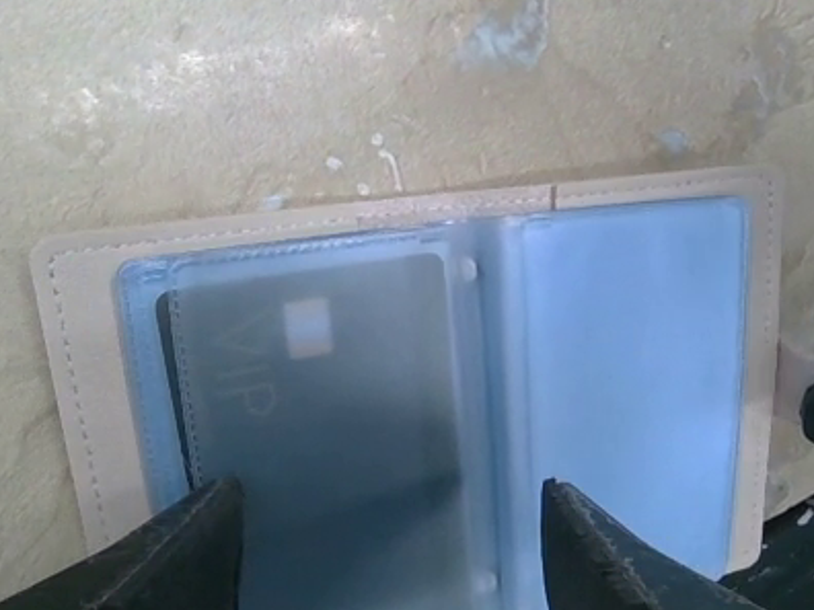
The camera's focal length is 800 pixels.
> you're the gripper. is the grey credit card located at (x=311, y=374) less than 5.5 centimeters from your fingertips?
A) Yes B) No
A)
